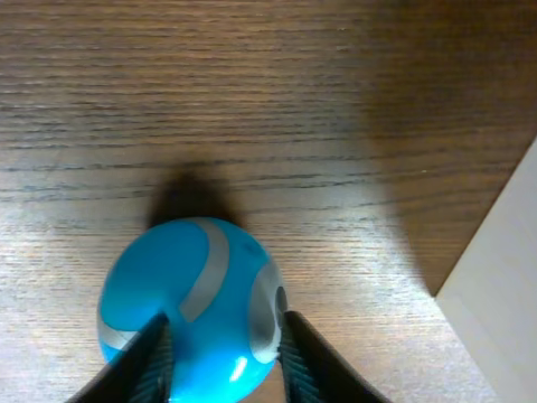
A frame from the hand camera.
The end effector points straight at the blue ball after shifting 0.8 cm to the left and 1.4 cm up.
